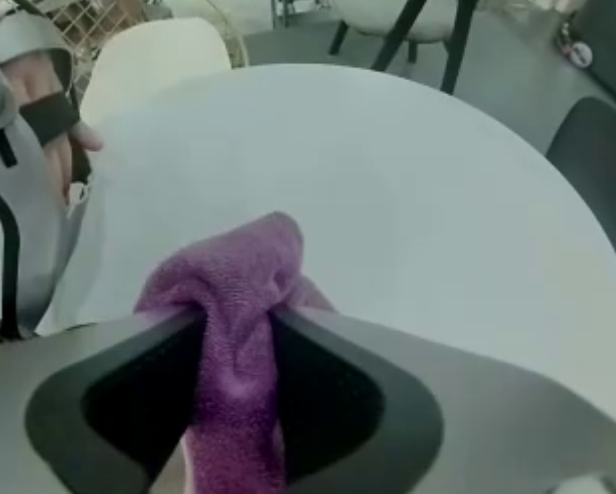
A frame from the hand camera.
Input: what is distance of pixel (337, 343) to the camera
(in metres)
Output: about 0.090 meters
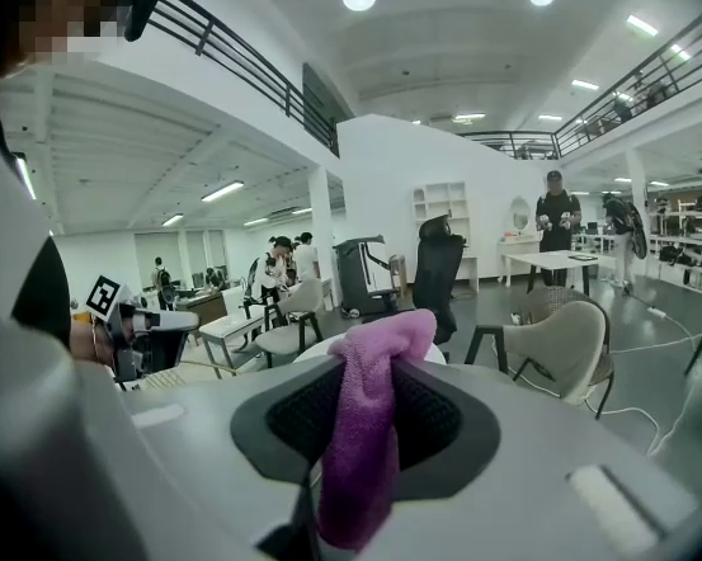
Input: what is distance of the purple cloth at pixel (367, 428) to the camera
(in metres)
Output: about 0.101 meters
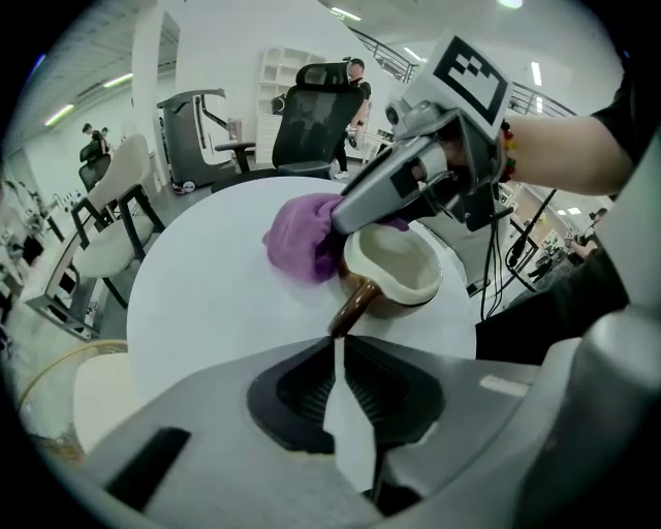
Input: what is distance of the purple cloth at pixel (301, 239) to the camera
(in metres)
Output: about 0.130 meters
